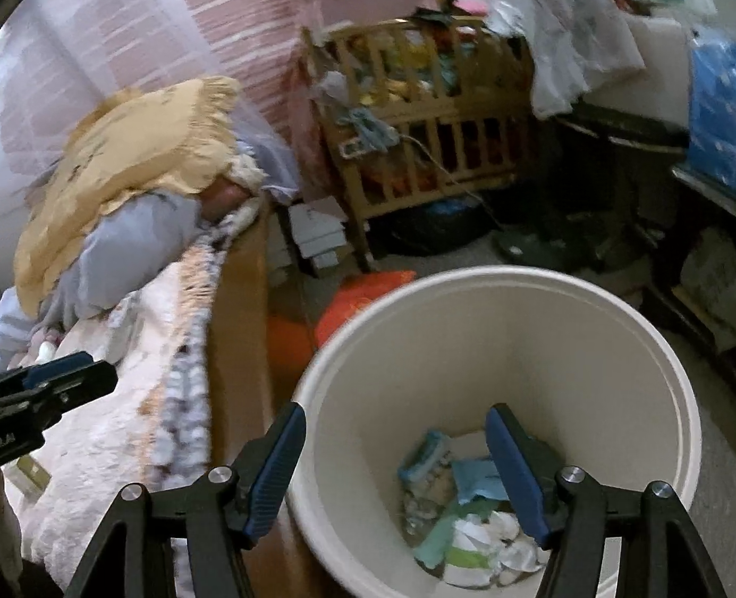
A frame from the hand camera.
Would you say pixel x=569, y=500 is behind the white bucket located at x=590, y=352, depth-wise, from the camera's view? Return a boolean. False
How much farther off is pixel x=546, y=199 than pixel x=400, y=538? 31.3 inches.
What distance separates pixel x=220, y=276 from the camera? 15.9 inches.
